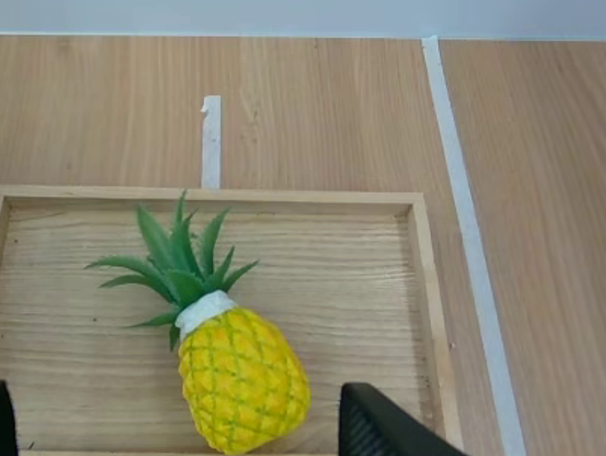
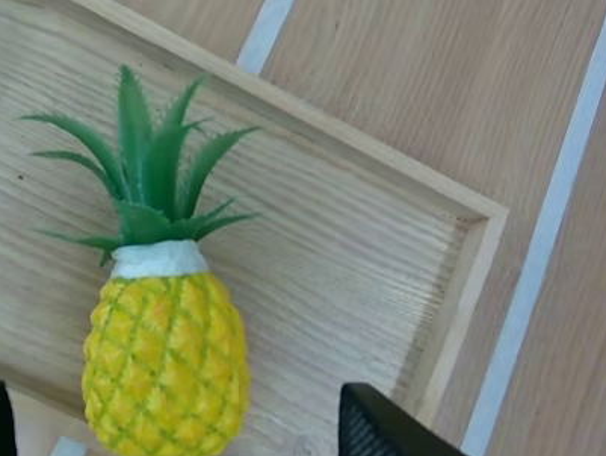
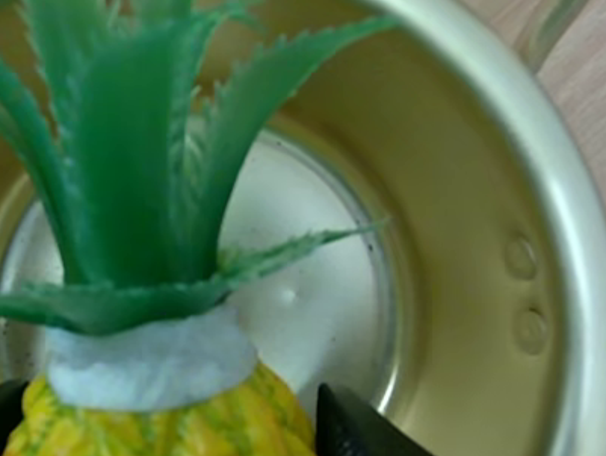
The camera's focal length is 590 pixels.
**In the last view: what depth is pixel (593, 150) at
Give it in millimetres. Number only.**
196

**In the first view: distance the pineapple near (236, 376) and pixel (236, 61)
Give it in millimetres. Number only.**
261

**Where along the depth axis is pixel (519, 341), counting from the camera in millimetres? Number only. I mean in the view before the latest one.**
290

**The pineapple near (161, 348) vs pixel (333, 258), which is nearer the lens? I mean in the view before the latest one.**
pineapple near (161, 348)

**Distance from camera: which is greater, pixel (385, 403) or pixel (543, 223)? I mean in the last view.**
pixel (385, 403)

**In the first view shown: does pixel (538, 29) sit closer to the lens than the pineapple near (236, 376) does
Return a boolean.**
false

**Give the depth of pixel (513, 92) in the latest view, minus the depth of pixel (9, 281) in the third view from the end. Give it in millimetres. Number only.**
-214

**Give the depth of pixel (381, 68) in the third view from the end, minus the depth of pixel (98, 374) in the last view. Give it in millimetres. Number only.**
365

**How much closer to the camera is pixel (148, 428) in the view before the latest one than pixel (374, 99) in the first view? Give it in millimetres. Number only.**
256

